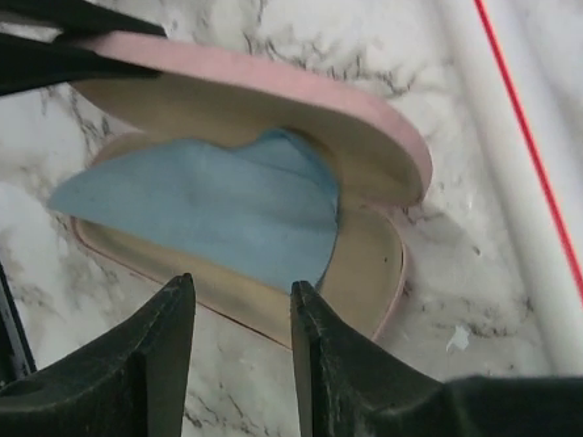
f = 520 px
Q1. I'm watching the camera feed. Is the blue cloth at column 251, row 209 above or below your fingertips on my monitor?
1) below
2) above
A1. 2)

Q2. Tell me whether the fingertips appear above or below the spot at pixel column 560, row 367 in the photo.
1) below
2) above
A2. 2)

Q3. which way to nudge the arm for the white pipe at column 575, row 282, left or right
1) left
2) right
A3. 2)

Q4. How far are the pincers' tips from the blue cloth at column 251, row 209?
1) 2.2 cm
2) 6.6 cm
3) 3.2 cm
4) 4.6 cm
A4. 2)

